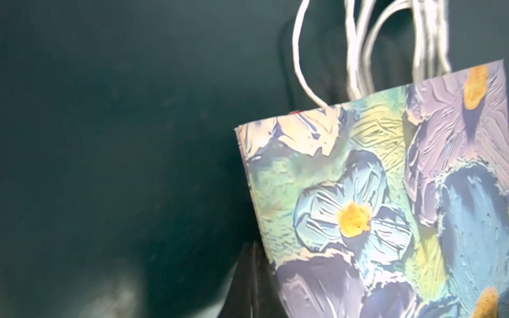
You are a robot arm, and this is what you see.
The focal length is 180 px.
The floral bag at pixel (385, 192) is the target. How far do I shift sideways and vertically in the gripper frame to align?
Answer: Right 7.7 cm, up 2.3 cm
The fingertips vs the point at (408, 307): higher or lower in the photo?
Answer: Higher
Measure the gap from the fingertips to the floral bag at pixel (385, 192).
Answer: About 8.2 cm
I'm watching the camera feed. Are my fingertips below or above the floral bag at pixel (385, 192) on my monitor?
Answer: Below
